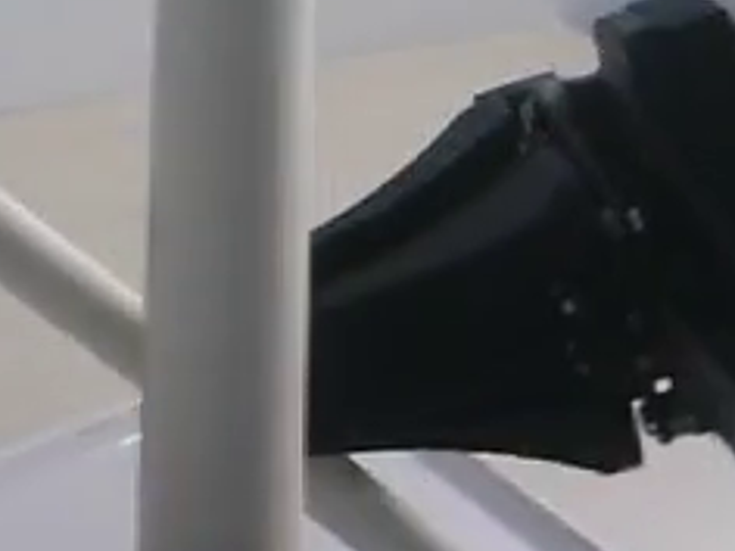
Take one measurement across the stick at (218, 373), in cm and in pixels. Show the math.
Real size ≈ 1.1 cm
Opposite edges: (144, 371), (306, 376)
Size in the image = √((306 - 144)² + (376 - 371)²) = 162 px
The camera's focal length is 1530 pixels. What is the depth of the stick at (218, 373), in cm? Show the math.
Depth = focal length × real size / size in the image = 1530 × 1.1 / 162 = 10.4 cm
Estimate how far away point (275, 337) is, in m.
0.11
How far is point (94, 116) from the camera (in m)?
0.82
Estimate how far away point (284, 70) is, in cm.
11.0
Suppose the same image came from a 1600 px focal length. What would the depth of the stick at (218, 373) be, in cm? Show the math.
Depth = focal length × real size / size in the image = 1600 × 1.1 / 162 = 10.9 cm
